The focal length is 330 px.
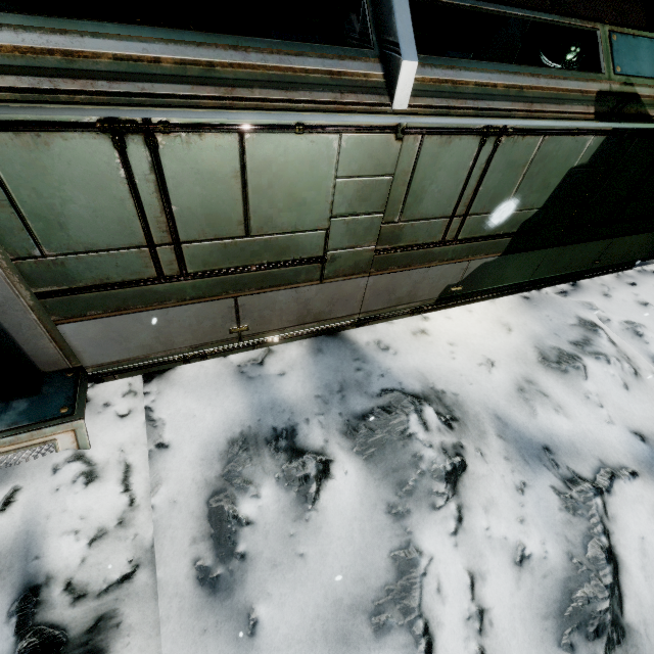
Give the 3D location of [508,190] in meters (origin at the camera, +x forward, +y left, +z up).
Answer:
(4.36, -2.42, 1.82)

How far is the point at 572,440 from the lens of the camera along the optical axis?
430 centimetres

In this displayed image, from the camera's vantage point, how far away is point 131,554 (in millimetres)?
3170

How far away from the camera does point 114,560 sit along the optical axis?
3.07 meters

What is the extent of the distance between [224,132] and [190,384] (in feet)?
9.73

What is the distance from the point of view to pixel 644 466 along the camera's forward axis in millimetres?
4219

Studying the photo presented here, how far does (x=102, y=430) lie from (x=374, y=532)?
3.19 m

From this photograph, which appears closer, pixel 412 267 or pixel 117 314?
pixel 117 314

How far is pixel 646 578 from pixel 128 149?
20.7ft

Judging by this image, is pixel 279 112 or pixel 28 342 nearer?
pixel 279 112

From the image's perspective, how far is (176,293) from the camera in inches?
141

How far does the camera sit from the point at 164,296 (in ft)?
11.7

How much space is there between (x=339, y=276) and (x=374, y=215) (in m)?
0.90

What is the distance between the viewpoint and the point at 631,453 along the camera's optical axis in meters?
4.33

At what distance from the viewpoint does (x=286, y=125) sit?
9.27 ft

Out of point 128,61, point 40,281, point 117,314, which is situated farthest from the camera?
point 117,314

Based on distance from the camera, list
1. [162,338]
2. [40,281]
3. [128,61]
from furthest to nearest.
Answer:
[162,338] > [40,281] > [128,61]

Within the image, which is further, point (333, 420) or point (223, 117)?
point (333, 420)

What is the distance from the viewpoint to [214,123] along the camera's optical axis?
262cm

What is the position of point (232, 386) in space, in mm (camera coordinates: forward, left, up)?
(4293, 1241, -785)

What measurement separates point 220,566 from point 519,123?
572cm

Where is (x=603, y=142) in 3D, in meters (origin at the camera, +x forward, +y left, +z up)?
(4.38, -3.70, 2.47)

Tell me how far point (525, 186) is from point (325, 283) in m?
3.02
